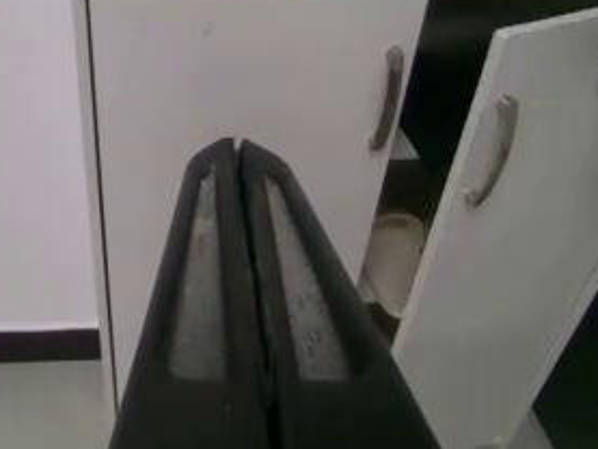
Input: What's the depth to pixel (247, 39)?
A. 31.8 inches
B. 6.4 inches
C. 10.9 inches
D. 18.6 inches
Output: D.
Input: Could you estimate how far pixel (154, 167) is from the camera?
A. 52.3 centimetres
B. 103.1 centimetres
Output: A.
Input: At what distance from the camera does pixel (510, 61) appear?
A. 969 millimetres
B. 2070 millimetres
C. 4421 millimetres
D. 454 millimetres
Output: D.
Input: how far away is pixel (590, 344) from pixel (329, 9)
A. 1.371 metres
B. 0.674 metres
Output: B.
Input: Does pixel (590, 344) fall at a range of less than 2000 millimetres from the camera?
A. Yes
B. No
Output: A.
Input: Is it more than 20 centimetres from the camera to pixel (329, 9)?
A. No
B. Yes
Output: B.
